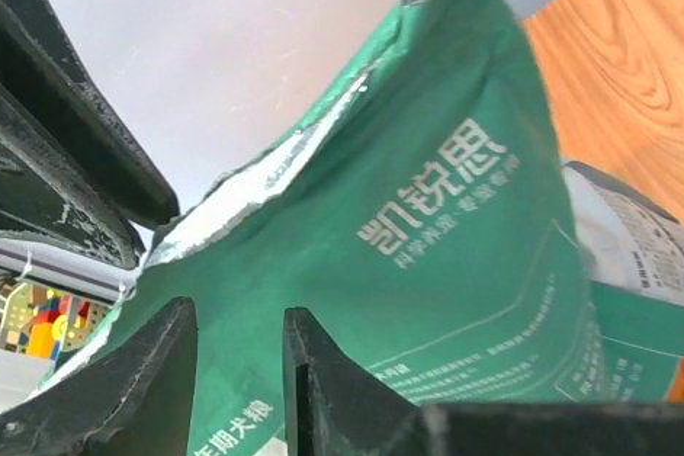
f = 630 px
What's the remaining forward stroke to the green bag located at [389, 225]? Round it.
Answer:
2 cm ahead.
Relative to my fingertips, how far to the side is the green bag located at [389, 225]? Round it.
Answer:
4 cm right to line up with the green bag located at [389, 225].
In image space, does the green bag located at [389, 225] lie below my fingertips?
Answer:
No.
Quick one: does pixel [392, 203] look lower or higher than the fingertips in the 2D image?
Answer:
In the 2D image, pixel [392, 203] appears higher than the fingertips.
